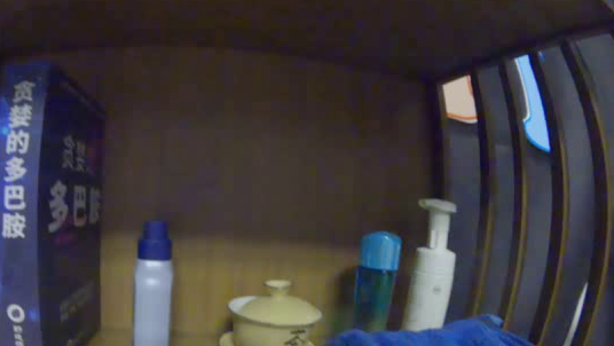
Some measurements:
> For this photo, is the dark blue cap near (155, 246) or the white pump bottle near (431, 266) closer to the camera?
The dark blue cap
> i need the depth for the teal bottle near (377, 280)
33.2 centimeters
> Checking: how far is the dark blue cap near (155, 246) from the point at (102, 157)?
13.8 centimeters
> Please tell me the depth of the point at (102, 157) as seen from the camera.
34.2 centimeters
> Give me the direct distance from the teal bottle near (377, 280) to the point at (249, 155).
19.6 centimeters
